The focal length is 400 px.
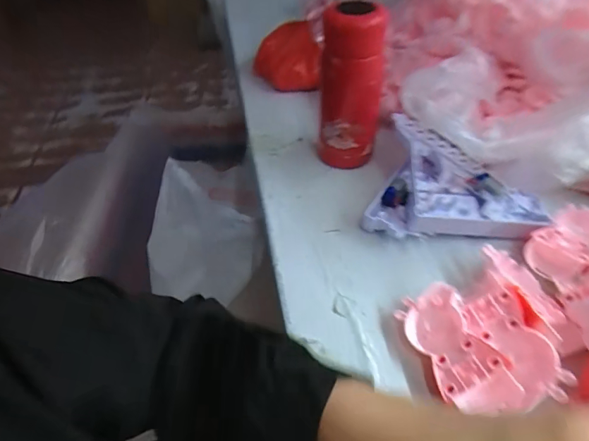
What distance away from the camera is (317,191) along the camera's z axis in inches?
18.94

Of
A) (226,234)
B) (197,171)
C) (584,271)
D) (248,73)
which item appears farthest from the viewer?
(197,171)

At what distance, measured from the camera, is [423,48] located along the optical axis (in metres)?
0.52

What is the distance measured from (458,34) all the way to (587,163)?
0.743ft

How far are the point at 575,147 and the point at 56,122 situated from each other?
261.1 cm

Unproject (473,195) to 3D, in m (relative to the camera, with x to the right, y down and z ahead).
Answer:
(0.186, -0.026, 0.417)

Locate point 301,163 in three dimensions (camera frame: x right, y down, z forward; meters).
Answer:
(0.009, -0.076, 0.531)

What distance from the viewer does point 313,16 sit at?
0.61 metres

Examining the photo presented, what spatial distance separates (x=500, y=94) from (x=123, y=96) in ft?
7.64

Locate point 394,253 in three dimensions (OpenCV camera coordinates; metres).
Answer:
(0.102, 0.033, 0.409)

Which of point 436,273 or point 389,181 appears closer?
point 436,273

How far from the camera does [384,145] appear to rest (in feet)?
1.62

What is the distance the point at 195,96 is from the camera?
105.31 inches

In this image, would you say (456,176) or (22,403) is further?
(456,176)

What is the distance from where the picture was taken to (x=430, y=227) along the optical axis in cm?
40.3

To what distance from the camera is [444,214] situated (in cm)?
39.4

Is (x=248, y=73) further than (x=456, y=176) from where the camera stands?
Yes

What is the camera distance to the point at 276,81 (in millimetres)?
723

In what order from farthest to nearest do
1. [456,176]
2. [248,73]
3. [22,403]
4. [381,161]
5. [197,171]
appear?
[197,171] → [248,73] → [381,161] → [456,176] → [22,403]

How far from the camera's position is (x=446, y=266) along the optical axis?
1.258 ft

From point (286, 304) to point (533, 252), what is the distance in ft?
0.79

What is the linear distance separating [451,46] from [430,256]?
28.1cm

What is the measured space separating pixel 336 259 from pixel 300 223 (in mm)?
61
